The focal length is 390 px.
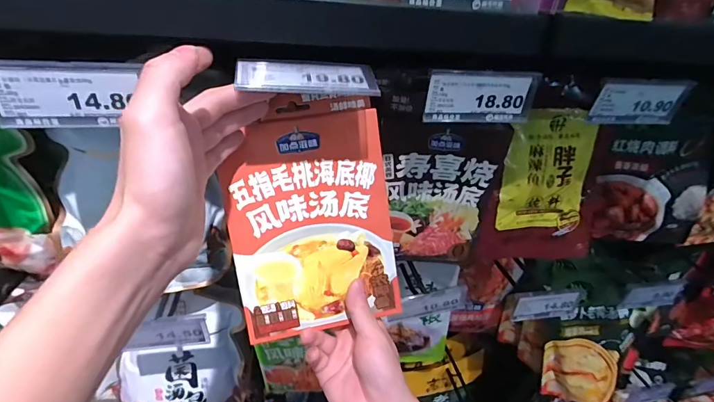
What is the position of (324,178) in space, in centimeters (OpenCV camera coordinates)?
(-2.8, -2.0, 33.8)

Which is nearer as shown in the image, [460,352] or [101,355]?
[101,355]

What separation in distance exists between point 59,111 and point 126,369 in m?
0.389

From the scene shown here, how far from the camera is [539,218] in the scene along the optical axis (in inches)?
21.06

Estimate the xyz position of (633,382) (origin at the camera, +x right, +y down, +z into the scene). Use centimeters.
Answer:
(60.6, 39.6, 84.6)

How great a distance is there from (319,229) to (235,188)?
0.261 ft

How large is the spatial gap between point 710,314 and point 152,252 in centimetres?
107.7

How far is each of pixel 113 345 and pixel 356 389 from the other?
0.204m

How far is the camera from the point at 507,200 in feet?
1.680

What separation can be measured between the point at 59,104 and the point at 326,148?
0.632 ft

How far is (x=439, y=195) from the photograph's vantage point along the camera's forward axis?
1.451ft

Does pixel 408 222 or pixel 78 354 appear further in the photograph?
pixel 408 222

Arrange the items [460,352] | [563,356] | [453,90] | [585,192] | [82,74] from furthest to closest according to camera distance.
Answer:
[460,352]
[563,356]
[585,192]
[453,90]
[82,74]

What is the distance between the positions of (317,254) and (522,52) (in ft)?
0.832

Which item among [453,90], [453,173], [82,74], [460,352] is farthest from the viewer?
[460,352]

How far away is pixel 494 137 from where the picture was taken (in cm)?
41.3

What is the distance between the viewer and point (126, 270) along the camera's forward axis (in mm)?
187

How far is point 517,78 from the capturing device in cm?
33.2

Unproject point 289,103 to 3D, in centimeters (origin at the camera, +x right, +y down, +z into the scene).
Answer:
(-5.9, -8.5, 34.4)

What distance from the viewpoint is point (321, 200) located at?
0.340 m

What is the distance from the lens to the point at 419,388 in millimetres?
823

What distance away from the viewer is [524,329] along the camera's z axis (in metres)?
0.759
